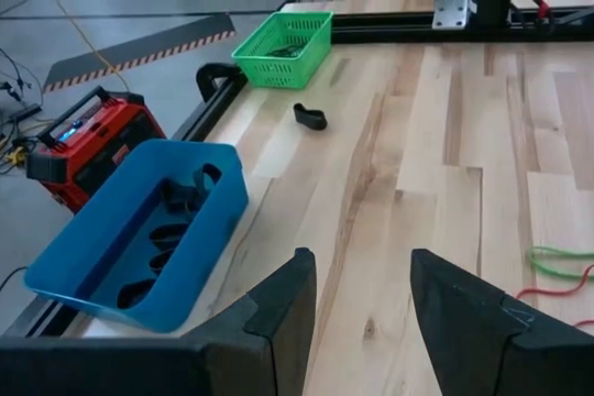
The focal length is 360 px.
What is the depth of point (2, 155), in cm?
211.2
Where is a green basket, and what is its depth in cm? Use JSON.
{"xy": [288, 29], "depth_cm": 61.1}
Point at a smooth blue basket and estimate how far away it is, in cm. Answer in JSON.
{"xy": [92, 262], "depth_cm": 34.9}
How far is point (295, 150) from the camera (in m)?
0.448
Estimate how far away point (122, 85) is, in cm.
248.5
